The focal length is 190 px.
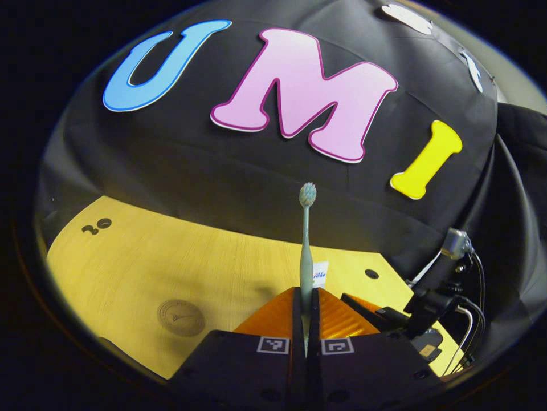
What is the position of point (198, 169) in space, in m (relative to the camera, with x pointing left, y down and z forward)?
(0.181, -0.096, 0.404)

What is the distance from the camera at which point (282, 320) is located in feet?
0.28

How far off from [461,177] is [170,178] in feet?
3.36

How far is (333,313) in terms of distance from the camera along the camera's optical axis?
0.298 ft

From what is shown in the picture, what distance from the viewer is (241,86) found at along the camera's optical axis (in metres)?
0.29

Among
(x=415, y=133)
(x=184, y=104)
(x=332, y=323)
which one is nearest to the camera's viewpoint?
(x=332, y=323)

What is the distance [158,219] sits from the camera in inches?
18.68

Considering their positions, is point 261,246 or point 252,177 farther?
point 261,246

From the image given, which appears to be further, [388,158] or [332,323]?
[388,158]

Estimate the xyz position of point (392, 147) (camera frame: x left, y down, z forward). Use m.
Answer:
(-0.310, -0.183, 0.392)

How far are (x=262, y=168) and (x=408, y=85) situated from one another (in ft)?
1.55

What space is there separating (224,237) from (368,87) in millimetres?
588

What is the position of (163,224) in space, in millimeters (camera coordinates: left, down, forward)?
(327, 58, 464)

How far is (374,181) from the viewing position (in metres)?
0.45

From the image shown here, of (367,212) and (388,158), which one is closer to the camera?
(388,158)

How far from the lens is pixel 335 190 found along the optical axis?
46.7 centimetres

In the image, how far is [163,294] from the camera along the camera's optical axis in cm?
28.2

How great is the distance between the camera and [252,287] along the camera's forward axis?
37.7 cm

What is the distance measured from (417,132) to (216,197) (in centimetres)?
59.5

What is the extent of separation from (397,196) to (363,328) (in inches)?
21.39

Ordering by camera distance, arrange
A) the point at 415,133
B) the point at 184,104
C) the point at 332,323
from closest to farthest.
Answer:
1. the point at 332,323
2. the point at 184,104
3. the point at 415,133

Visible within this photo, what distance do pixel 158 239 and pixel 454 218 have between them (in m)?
1.18

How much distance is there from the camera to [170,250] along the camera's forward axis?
396mm
